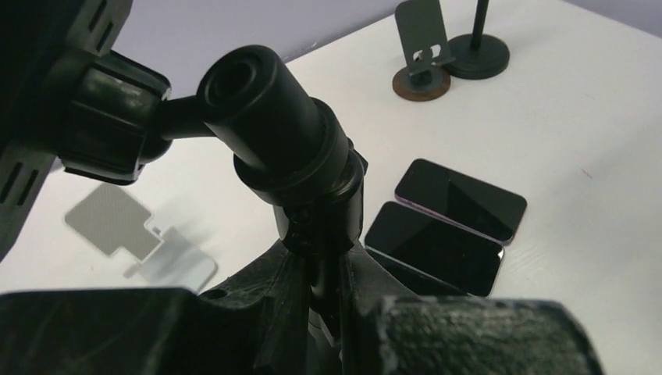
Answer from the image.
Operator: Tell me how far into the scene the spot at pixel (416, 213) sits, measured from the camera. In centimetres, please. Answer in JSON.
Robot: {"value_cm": 40.8}
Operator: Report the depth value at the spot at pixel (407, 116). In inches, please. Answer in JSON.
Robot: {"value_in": 20.5}
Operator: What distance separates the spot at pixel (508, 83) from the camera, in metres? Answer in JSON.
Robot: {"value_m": 0.526}
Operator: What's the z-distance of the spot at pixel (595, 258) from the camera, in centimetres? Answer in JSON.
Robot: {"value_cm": 35.2}
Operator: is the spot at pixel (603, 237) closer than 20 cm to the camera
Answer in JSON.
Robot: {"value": false}
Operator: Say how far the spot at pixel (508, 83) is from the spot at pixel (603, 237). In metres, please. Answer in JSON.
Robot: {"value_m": 0.274}
